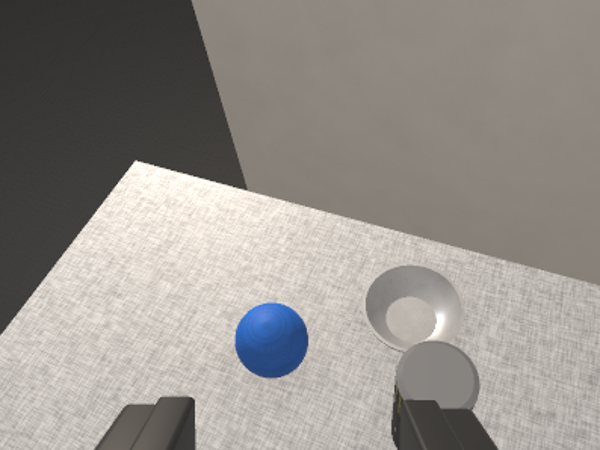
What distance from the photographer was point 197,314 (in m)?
0.547

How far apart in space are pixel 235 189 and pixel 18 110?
1563 millimetres

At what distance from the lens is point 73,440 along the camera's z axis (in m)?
0.486

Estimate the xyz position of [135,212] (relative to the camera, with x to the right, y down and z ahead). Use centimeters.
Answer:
(-19.8, -1.6, 63.8)

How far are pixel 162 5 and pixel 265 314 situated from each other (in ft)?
6.643

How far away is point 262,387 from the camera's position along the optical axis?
496mm

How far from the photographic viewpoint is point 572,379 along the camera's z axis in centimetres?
47.1

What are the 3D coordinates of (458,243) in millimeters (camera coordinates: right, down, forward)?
(272, 32, 925)

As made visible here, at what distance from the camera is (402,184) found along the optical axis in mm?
860

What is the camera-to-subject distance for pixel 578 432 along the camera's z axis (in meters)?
0.446

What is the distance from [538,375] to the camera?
1.561 ft

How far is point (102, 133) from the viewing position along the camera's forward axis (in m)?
1.737

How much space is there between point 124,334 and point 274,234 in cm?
18.8
